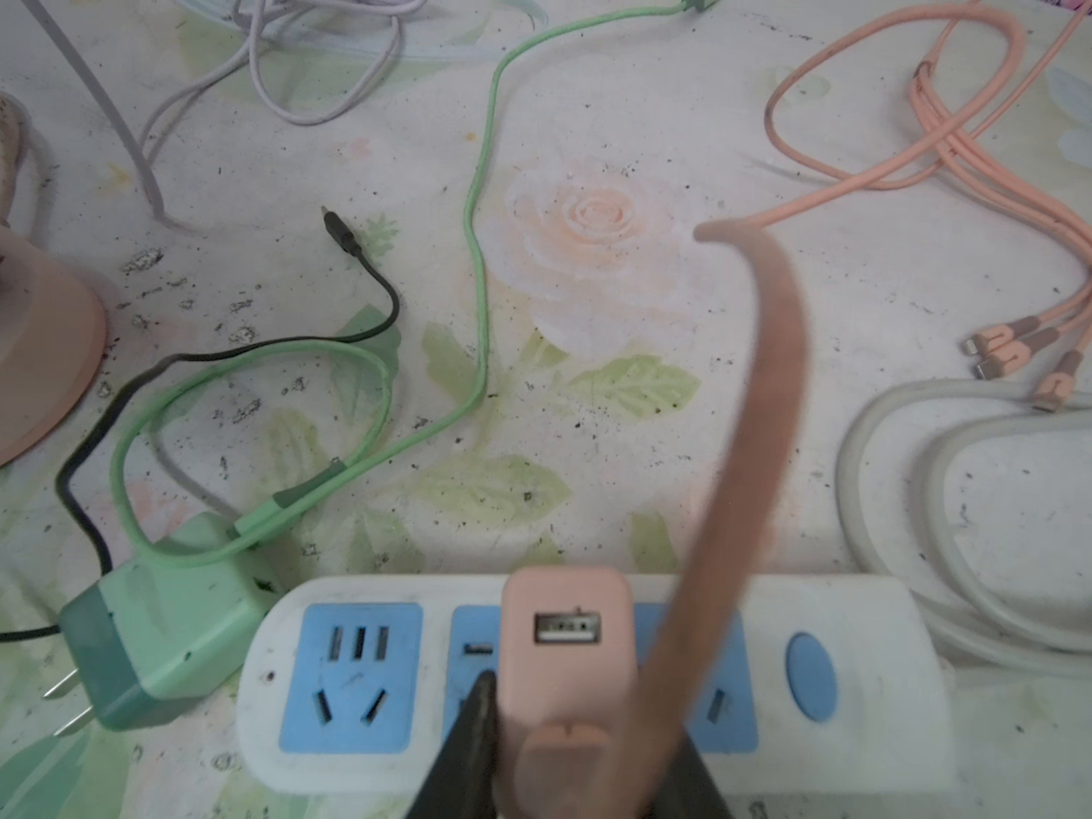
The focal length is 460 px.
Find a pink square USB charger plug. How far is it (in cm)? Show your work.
Location: (567, 623)
Edge pixels: (497, 692), (628, 693)
Apparent size = sqrt((628 - 497)^2 + (693 - 692)^2) = 131 px
Actual size: about 2.3 cm
Depth = focal length * actual size / apparent size = 460 * 2.3 / 131 = 8.1 cm
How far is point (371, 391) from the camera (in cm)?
19.0
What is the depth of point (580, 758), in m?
0.070
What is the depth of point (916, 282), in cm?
21.5
